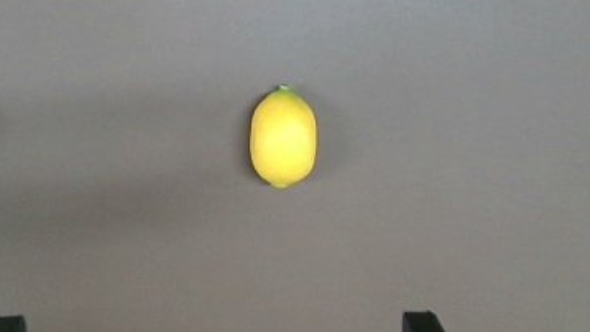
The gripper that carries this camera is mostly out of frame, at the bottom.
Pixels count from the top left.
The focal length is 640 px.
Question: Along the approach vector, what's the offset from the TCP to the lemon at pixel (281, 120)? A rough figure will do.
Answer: 39 cm.

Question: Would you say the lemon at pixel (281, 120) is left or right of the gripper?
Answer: Right.

